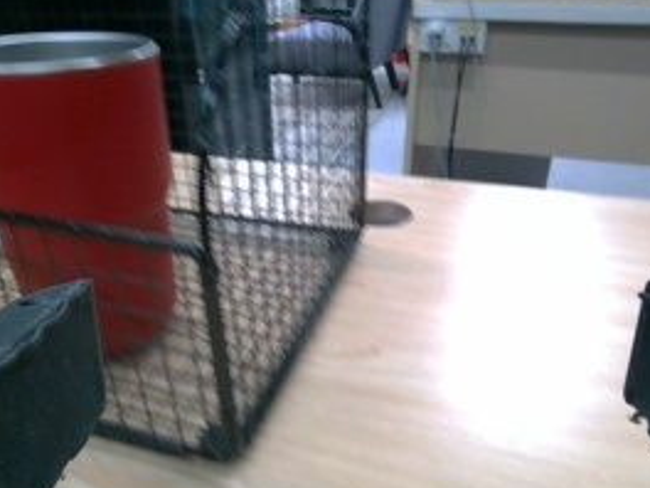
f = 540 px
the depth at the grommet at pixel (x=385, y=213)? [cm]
~42.0 cm
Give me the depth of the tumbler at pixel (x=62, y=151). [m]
~0.195 m
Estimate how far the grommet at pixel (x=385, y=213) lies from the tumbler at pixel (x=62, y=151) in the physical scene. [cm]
~26.7 cm
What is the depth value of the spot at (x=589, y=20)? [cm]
~136.2 cm
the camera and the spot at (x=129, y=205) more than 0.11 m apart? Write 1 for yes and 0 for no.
1
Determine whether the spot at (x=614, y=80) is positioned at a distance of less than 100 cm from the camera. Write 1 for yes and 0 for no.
0
